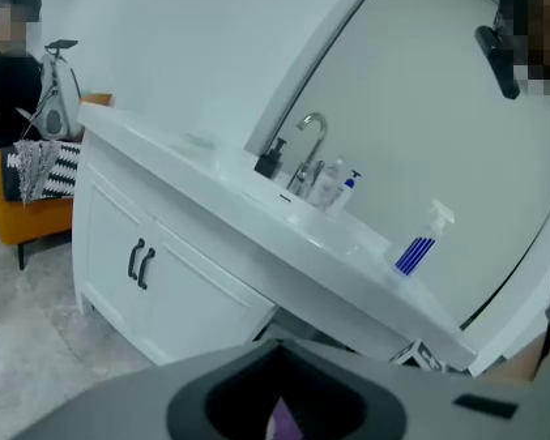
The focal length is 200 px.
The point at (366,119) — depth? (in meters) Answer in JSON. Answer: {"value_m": 0.805}
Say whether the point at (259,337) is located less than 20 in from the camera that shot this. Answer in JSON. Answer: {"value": true}
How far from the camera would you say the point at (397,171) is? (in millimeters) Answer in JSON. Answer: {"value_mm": 806}
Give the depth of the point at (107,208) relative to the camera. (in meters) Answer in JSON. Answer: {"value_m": 0.411}
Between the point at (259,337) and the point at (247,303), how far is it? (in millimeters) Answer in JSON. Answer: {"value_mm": 97}
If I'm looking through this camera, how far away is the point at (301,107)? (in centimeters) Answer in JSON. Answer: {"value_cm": 87.1}
